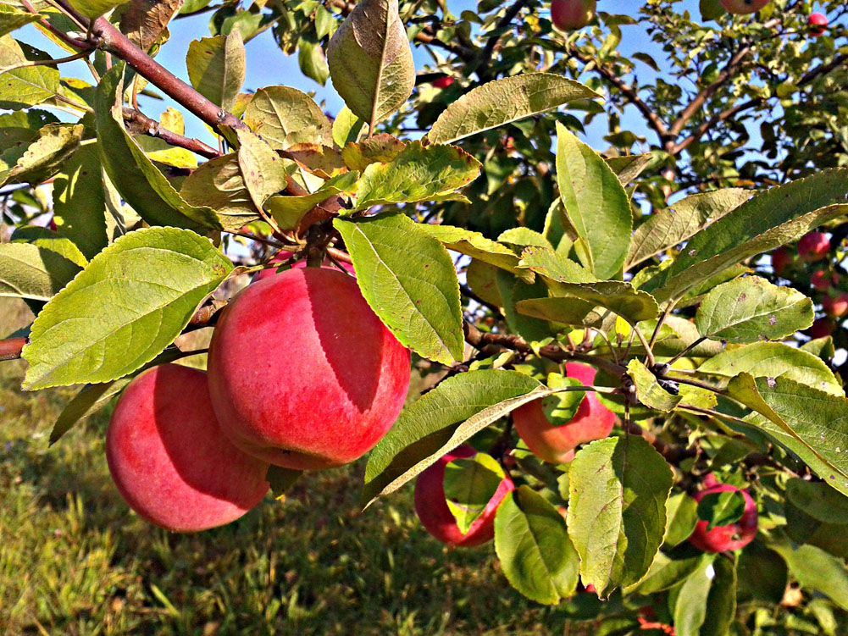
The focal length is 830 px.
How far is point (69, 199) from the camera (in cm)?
34.9
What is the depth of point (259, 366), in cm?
30.2
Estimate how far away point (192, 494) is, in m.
0.371
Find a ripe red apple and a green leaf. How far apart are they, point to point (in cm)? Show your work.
Ripe red apple: at (305, 371), depth ≈ 30.5 cm
Green leaf: at (122, 307), depth ≈ 27.7 cm
Gap across the image ≈ 6.1 cm
Depth gap = 30.5 − 27.7 = 2.8 cm
Distance = √(gap across the image² + depth gap²) = √(6.1² + 2.8²) = 6.7 cm
